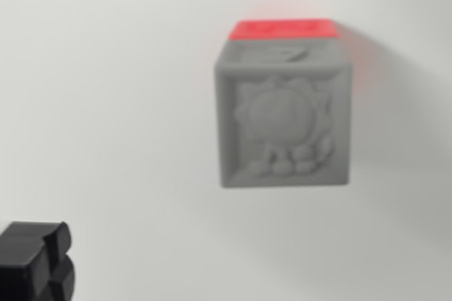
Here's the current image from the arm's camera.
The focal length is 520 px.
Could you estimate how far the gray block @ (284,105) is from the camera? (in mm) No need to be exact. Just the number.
209
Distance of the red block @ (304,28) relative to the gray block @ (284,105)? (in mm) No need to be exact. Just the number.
80
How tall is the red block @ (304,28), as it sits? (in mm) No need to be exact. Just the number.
52
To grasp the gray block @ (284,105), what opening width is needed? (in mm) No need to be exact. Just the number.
54
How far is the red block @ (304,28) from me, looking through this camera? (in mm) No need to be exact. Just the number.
277
